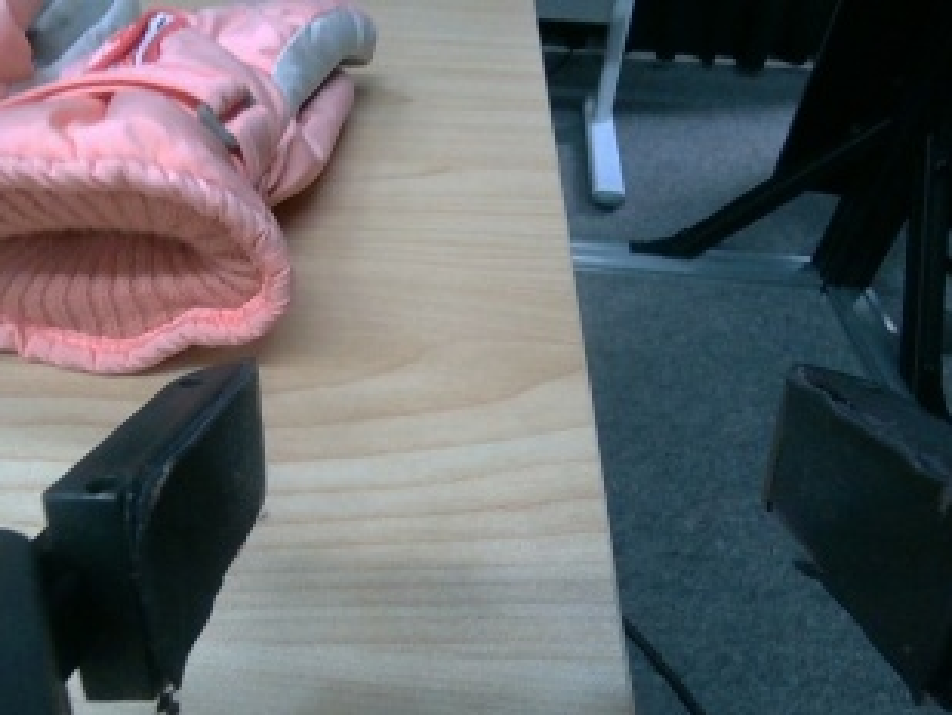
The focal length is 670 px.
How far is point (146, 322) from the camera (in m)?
0.164
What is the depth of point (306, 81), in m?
0.220
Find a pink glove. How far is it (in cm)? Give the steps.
Location: (75, 238)
Endpoints: (71, 73), (230, 344)
Apparent size = √((230 - 71)² + (344 - 73)²) = 314 px
Physical size ≈ 7.6 cm
Depth = focal length · physical size / apparent size = 670 · 7.6 / 314 = 16.2 cm
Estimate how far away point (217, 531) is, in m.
0.084
